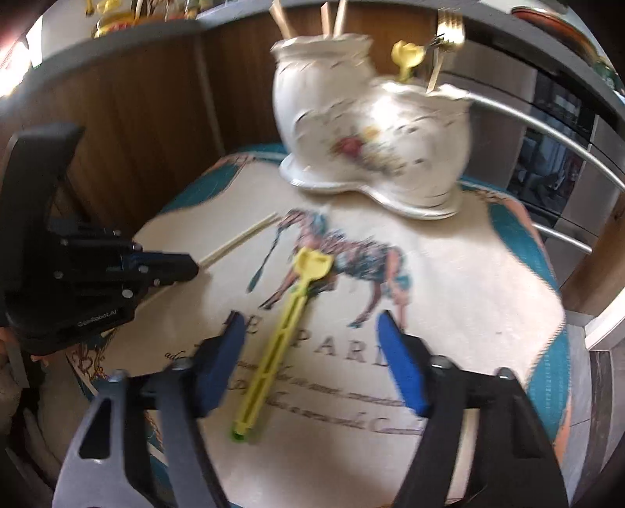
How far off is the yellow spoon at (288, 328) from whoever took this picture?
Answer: About 14.0 centimeters from the camera.
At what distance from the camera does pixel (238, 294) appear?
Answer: Around 16.5 centimeters.
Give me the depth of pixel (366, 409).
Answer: 10.6 centimeters or so.
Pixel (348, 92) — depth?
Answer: The camera is 14.6 centimeters from pixel (348, 92).
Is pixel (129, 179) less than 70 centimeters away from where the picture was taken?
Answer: Yes.
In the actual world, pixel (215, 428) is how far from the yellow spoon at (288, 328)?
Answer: Somewhere around 7.6 centimeters.
